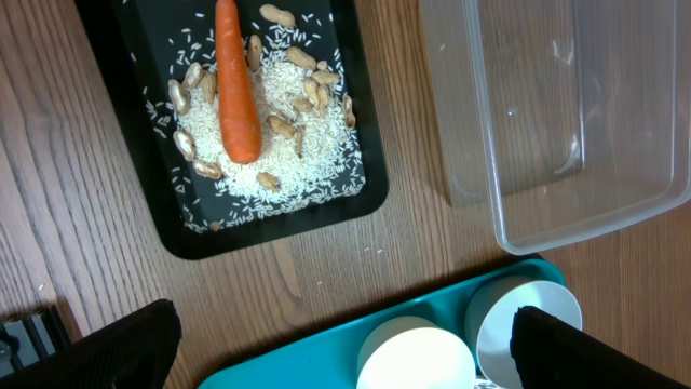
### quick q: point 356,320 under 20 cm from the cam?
nope

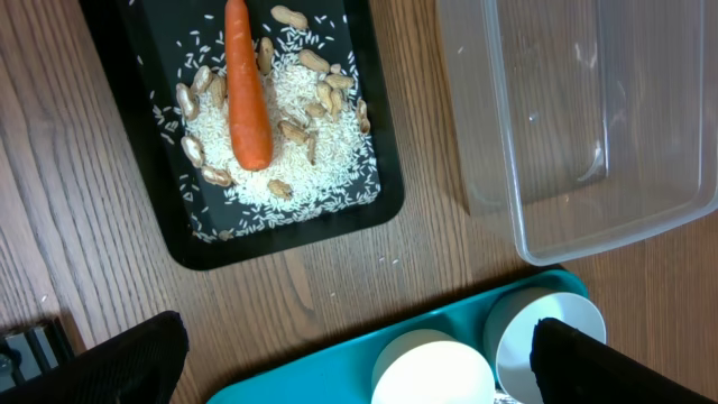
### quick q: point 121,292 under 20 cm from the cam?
nope

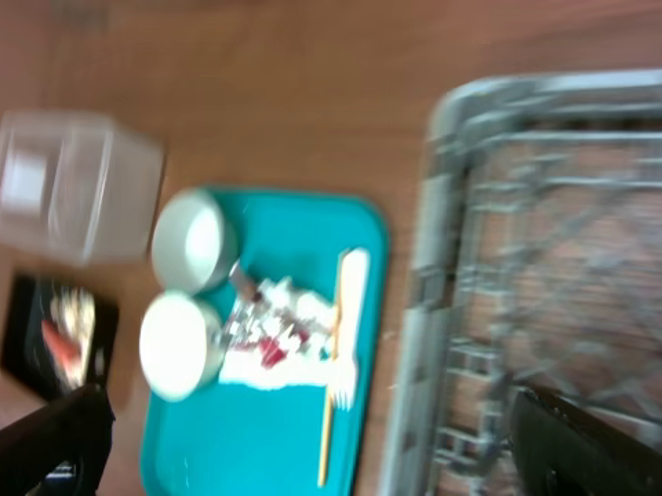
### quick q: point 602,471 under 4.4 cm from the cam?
nope

